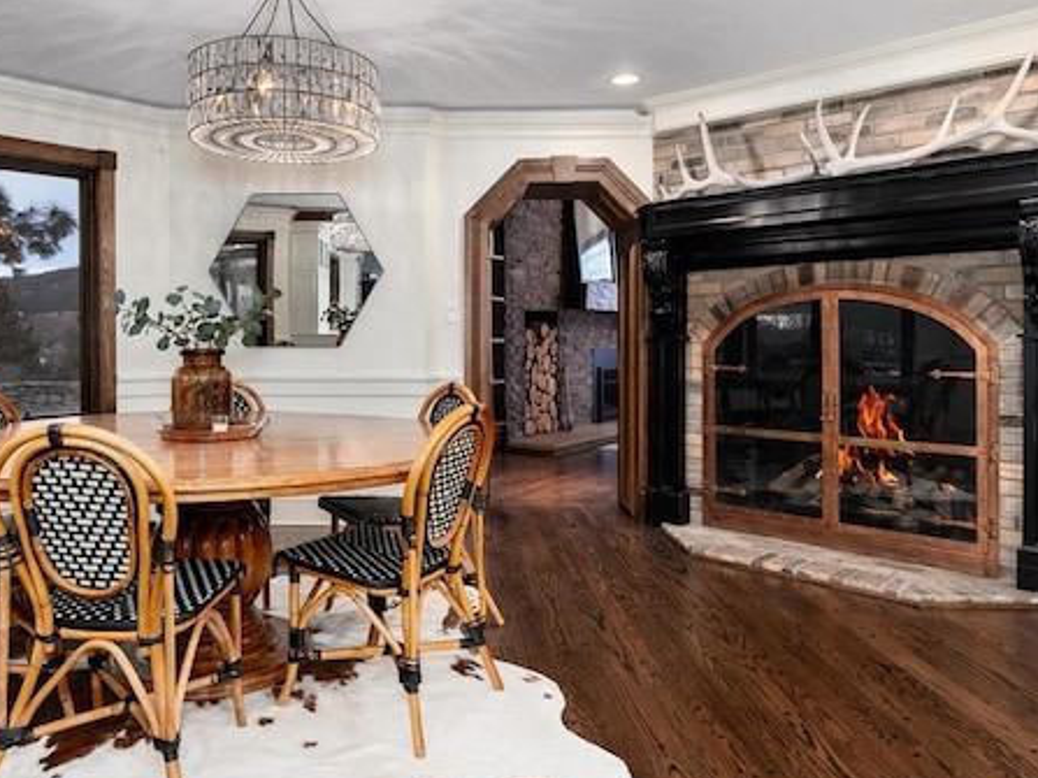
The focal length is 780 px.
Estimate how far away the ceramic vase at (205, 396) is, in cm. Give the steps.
Opposite edges: (201, 348), (201, 433)
True span ≈ 29.1 cm
Span in pixels = 433 - 348 = 85 px
Depth = focal length × true span / span in pixels = 780 × 29.1 / 85 = 267.0 cm
